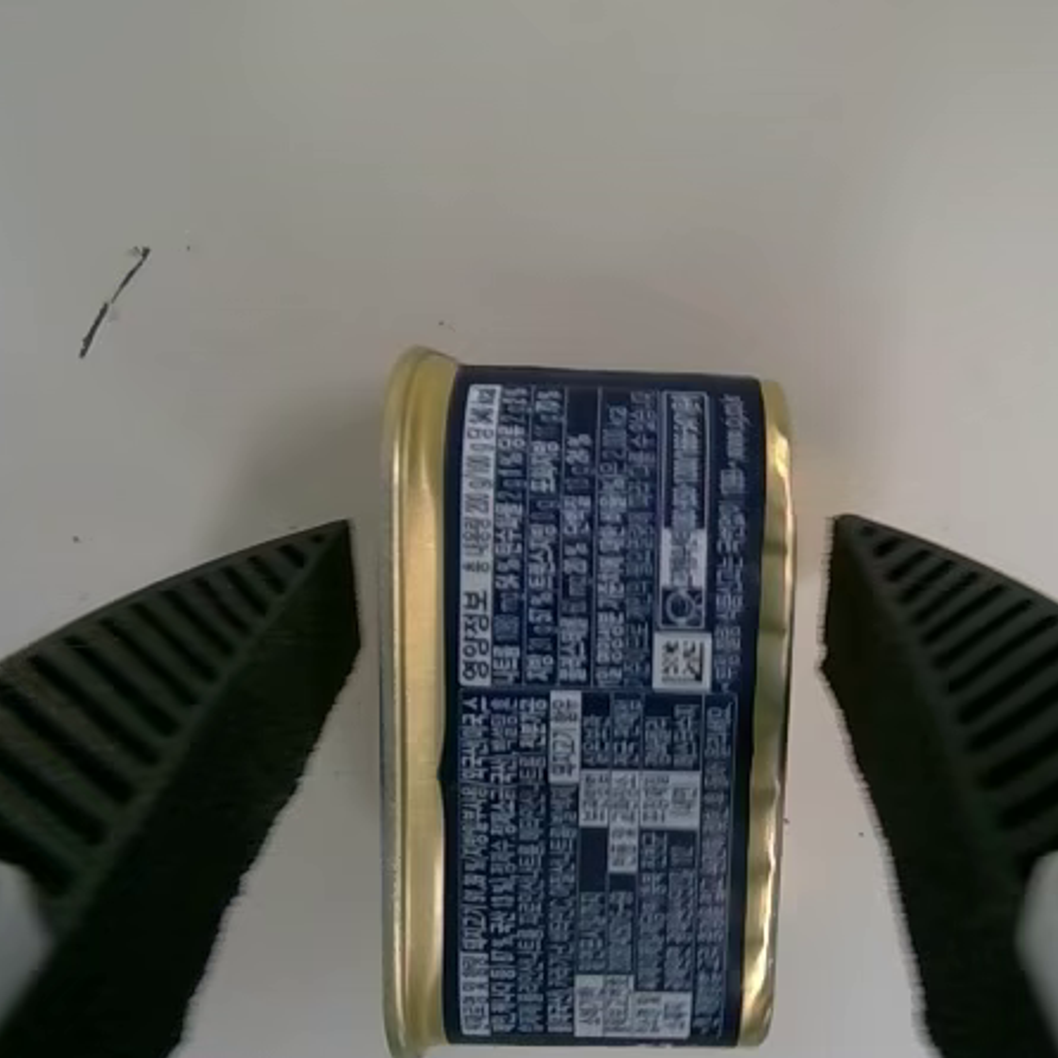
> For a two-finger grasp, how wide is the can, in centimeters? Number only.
5.2
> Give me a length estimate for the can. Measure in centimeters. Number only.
9.1
